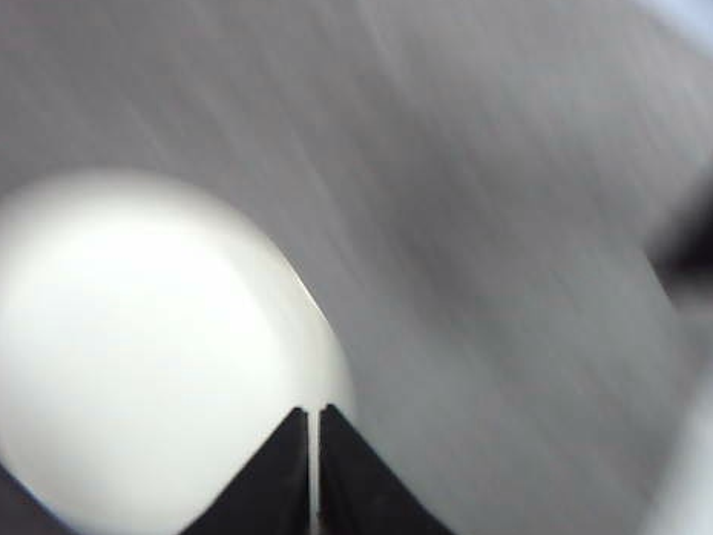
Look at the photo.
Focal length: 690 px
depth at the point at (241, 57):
62.5 cm.
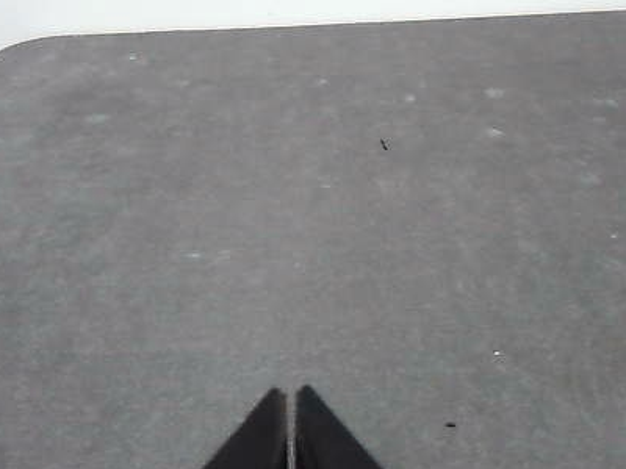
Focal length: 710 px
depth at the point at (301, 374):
29.5 cm.
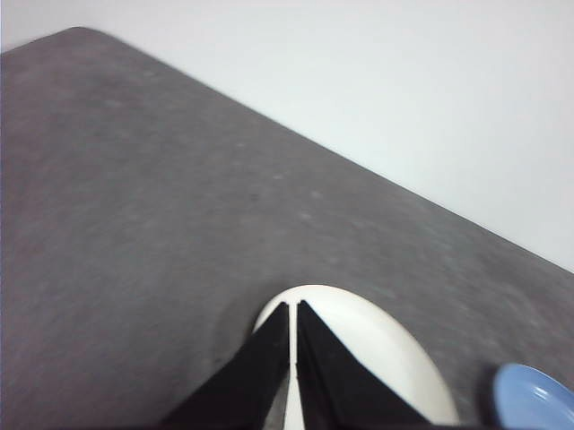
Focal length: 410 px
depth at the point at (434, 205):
84.0 cm.
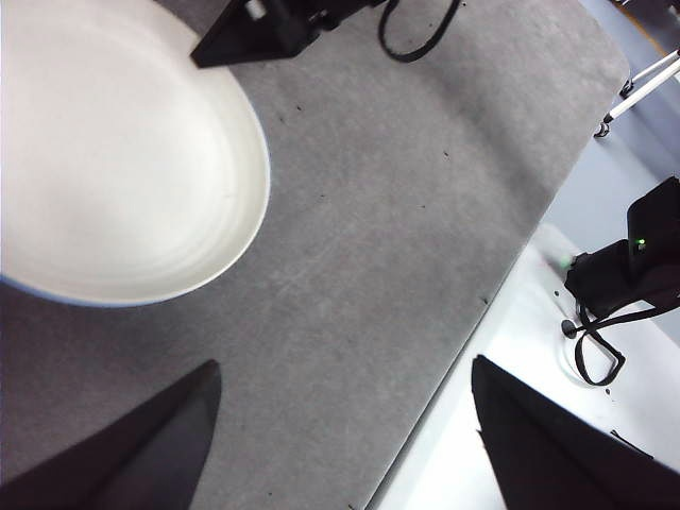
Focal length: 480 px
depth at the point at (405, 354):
39.1 cm.
